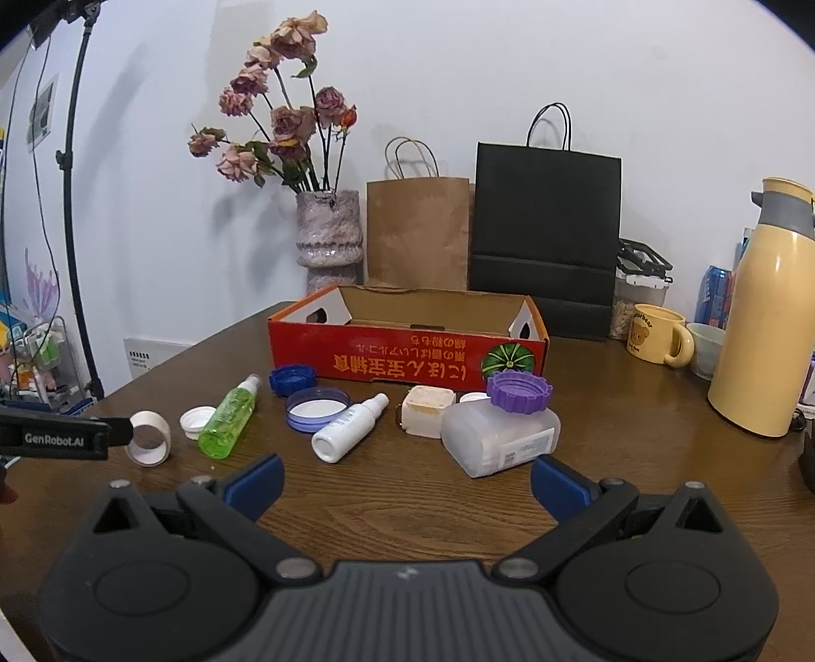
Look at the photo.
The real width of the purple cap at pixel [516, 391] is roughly 5 cm.
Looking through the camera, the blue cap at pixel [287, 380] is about 42 cm away.
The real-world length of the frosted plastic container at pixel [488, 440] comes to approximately 10 cm.
